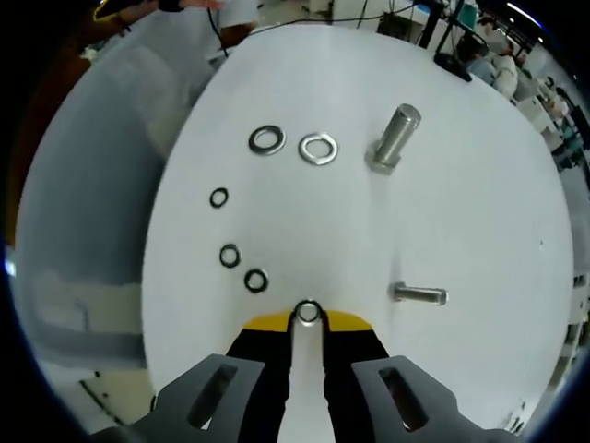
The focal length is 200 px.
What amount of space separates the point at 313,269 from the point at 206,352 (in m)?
0.117

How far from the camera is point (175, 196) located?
16.0 cm

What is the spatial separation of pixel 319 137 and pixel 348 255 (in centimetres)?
10.9

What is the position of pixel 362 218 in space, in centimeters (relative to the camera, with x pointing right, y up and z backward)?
(4.9, 0.6, -15.2)

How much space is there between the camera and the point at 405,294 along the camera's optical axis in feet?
0.395

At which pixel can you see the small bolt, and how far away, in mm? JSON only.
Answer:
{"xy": [419, 294], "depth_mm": 101}

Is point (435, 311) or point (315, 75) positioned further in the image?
point (315, 75)

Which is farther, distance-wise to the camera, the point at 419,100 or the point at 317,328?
the point at 419,100

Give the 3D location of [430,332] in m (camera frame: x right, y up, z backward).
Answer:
(0.113, -0.094, -0.126)

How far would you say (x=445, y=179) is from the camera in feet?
0.528

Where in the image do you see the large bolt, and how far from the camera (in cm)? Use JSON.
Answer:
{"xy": [395, 138], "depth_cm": 12.3}

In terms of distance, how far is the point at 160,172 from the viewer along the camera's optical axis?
7.23 inches

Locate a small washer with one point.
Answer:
(308, 311)

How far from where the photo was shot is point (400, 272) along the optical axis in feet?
0.460

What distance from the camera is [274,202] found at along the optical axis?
0.156 m

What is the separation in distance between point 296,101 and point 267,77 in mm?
71

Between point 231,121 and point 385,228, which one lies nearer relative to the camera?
point 385,228

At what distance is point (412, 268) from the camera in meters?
0.141

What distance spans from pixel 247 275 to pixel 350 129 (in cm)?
16.4

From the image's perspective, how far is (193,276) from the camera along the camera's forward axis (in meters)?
0.142
